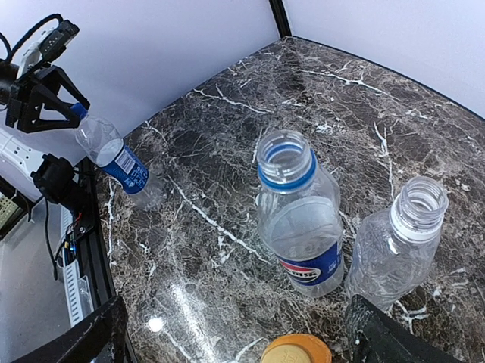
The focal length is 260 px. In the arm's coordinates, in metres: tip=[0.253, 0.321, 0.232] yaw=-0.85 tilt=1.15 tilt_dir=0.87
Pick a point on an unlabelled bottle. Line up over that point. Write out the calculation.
Unlabelled bottle: at (409, 235)
Going straight down, the gripper lands at: (284, 336)
Error right in the picture ≈ 0.086 m
Error up in the picture ≈ 0.031 m
Picture right, in the arm's axes = (cos(yaw), sin(yaw)) = (cos(-0.85), sin(-0.85)) = (0.660, -0.751)
Picture up, in the arm's axes = (-sin(yaw), cos(yaw)) = (0.751, 0.660)
Move = error right · picture right + error up · picture up = 0.086 · (0.660, -0.751) + 0.031 · (0.751, 0.660) = (0.080, -0.044) m
Target = tip + move = (0.253, 0.321) + (0.080, -0.044) = (0.333, 0.277) m
Distance to move = √(0.080² + (-0.044)²) = 0.091 m
Lined up to begin with (within 0.02 m)? 0.091 ≥ 0.02, so no
